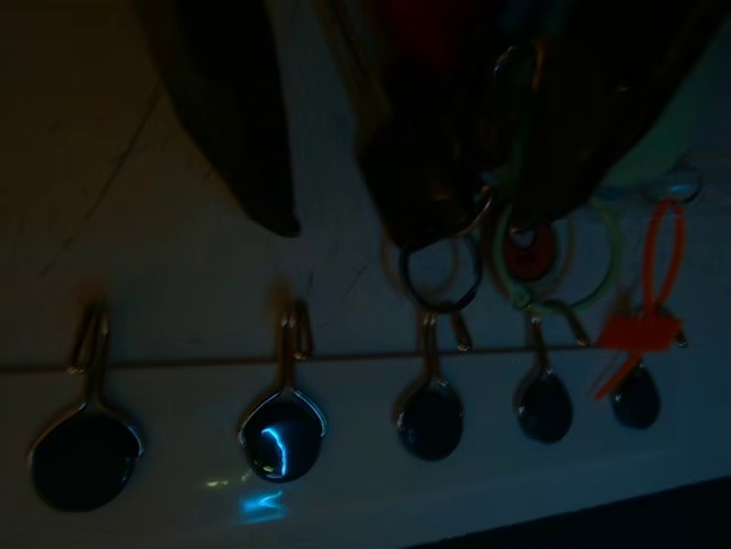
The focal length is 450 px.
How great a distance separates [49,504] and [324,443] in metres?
0.06

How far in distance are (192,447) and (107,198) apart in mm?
62

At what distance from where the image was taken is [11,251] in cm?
9.7

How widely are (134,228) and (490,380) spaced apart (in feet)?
0.36

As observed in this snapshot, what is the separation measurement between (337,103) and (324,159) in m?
0.01

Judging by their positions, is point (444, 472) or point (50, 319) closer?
point (50, 319)

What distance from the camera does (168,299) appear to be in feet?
0.35

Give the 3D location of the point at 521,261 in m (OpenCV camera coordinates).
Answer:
(0.050, -0.007, 0.147)

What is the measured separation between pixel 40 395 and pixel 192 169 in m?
0.06

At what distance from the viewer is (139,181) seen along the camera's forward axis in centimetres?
10.6

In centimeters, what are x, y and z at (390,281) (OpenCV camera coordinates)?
(0.7, 0.0, 13.0)

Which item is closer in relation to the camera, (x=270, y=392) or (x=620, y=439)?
(x=270, y=392)

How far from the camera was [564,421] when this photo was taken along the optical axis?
14.9 cm

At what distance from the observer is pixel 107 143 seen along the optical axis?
10.4 cm

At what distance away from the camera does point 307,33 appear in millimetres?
111

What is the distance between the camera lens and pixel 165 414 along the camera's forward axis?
10.8 cm

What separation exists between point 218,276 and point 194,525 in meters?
0.06

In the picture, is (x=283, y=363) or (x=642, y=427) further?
(x=642, y=427)

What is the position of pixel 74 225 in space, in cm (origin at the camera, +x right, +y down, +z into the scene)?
(-6.6, -1.3, 10.1)

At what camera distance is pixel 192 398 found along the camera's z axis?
0.361 feet

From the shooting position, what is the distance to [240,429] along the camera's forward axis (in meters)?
0.11
